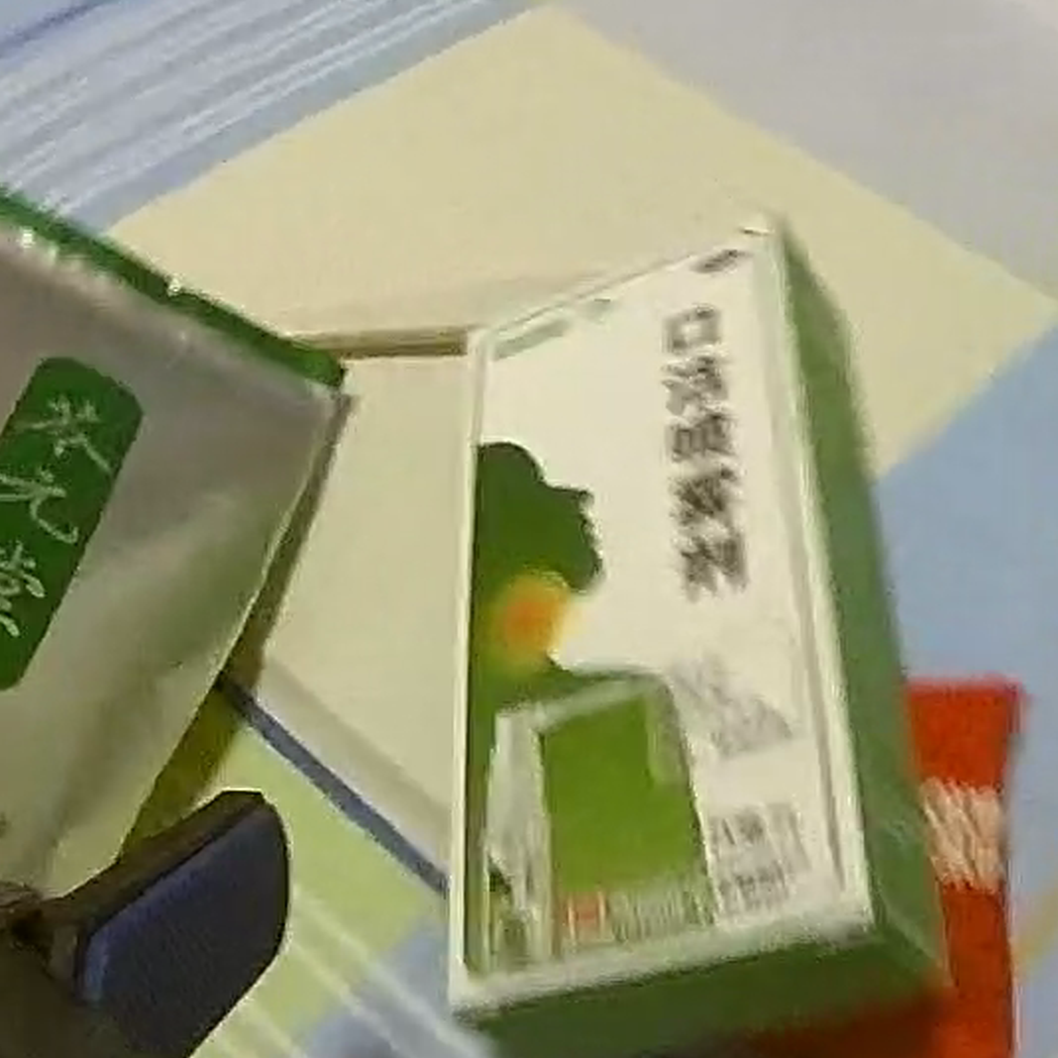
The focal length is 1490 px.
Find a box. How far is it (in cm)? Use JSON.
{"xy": [692, 850], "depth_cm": 16.3}
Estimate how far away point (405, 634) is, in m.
0.227
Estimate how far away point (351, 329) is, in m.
0.265
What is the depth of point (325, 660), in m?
0.221
